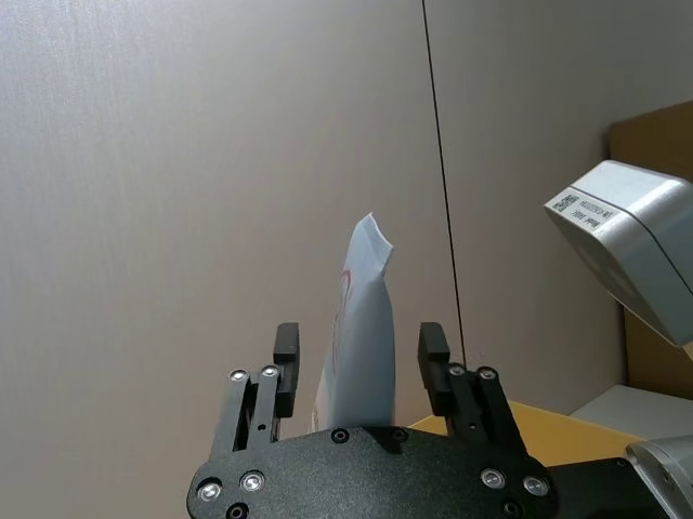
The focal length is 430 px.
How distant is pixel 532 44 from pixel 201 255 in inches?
24.51

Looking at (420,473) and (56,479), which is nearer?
(420,473)

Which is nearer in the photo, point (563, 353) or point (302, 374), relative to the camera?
point (302, 374)

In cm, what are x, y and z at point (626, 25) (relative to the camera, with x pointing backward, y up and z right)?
(-85.8, 48.1, 57.2)

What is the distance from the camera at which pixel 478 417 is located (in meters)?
0.14

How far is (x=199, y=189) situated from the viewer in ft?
1.31

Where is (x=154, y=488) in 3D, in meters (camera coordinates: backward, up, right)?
(-0.377, -0.203, -0.171)

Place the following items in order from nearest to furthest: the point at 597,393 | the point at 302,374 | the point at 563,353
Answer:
the point at 302,374 → the point at 563,353 → the point at 597,393

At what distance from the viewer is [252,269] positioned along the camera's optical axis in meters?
0.43

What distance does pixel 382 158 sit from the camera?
519 mm

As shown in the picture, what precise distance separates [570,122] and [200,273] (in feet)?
2.24

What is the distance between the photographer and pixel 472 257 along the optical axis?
2.002 ft

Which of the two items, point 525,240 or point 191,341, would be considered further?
point 525,240

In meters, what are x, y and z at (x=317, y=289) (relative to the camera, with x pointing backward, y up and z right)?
(-0.470, -0.031, -0.030)

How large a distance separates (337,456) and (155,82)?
14.77 inches

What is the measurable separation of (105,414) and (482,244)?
506mm

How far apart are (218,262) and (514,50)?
1.853 ft

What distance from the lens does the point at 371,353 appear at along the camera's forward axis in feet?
0.46

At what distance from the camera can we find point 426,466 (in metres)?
0.11

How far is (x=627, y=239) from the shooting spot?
102 millimetres

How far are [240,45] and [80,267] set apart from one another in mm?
258

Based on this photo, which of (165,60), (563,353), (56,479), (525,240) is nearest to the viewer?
(56,479)

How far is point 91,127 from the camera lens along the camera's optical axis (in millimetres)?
350
